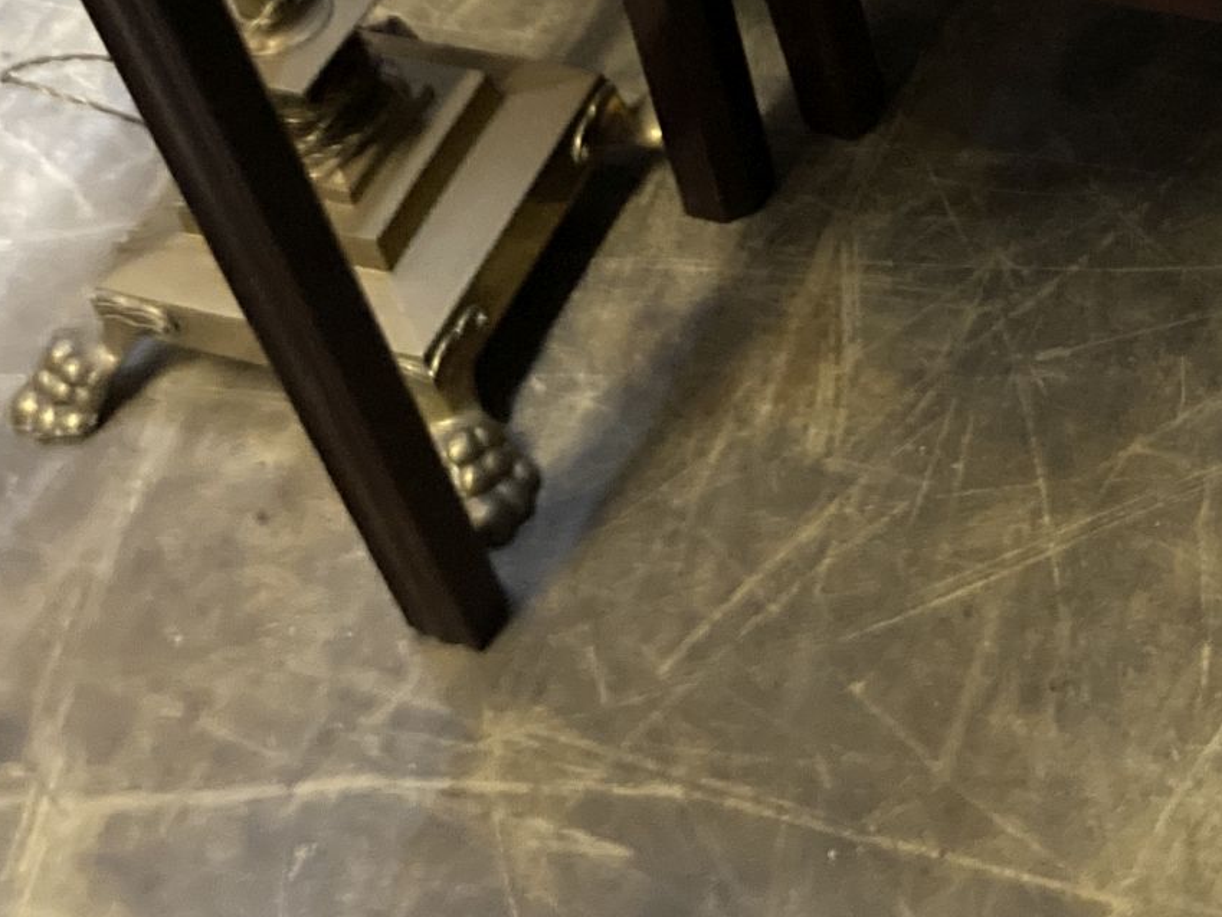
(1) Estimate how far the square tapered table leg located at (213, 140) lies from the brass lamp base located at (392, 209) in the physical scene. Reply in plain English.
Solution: The distance is about 0.35 m.
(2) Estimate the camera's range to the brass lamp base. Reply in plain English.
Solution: Roughly 1.77 m from the viewpoint.
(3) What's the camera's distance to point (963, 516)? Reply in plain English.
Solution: That's 1.68 m.
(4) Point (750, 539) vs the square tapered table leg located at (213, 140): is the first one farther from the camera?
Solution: Yep
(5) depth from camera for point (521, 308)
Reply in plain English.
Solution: Approximately 1.81 m.
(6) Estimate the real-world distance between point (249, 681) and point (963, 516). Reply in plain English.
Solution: approx 0.33 m
